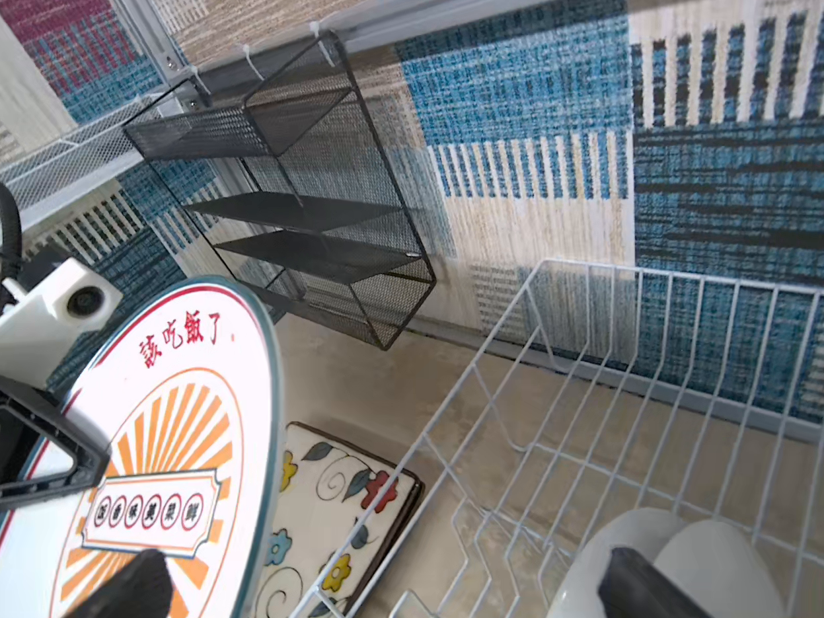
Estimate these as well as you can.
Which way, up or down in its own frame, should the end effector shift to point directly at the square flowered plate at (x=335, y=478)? down
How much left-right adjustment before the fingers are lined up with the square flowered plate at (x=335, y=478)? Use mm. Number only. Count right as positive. -62
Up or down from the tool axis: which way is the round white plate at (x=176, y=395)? down
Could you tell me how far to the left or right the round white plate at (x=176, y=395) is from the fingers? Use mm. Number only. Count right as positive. -102
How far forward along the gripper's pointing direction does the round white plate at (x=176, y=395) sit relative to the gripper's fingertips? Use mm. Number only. 113
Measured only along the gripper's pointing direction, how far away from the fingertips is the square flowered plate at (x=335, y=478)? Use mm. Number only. 317
